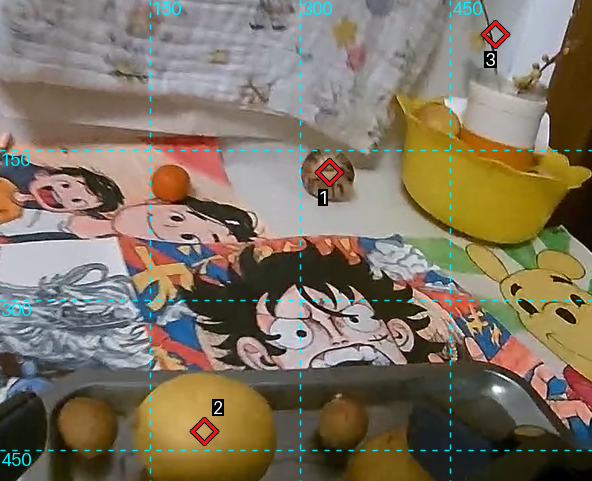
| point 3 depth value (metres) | 0.647 |
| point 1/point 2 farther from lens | point 1 |
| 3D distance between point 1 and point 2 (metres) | 0.361 |
